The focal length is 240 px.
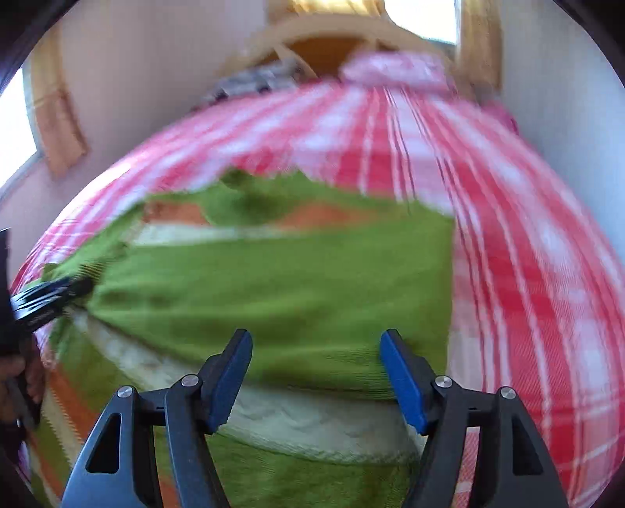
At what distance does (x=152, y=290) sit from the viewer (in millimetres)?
168

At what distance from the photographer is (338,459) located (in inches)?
3.54

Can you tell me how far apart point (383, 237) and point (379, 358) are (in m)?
0.101

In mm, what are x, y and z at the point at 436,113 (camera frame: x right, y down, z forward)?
(362, -460, 539)

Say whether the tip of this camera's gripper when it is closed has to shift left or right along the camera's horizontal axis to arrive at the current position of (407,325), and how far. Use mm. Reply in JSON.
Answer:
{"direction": "right", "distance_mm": 52}

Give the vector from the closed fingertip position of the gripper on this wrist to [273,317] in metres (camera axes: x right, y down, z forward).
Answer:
(-0.027, -0.006, 0.016)

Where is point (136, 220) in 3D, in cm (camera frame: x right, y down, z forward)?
(-24.7, -6.5, 26.0)

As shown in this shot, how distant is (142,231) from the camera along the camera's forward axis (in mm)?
244

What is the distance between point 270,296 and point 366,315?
6.4 cm

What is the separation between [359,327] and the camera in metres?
0.133

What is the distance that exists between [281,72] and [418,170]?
126.6 centimetres

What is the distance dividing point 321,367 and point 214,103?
1.529 metres

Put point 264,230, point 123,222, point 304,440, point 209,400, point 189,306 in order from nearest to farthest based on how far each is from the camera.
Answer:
point 209,400 → point 304,440 → point 189,306 → point 264,230 → point 123,222

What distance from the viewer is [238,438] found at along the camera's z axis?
0.325 ft

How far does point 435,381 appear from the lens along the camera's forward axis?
2.73 inches

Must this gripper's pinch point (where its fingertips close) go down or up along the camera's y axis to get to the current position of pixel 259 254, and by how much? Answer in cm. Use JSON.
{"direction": "up", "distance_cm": 4.7}

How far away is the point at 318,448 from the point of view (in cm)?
9.5

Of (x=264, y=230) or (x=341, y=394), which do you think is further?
(x=264, y=230)

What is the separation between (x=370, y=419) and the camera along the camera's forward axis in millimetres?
103

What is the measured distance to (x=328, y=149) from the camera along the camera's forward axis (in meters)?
0.340

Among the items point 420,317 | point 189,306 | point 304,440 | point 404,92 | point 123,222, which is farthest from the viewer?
point 404,92

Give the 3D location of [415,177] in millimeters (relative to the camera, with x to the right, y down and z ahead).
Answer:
(124, -112, 264)

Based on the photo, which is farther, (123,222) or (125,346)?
(123,222)

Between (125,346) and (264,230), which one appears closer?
(125,346)

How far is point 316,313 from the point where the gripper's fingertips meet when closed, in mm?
17

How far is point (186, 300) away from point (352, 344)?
12.2 centimetres

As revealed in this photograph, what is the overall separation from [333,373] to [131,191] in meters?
0.500
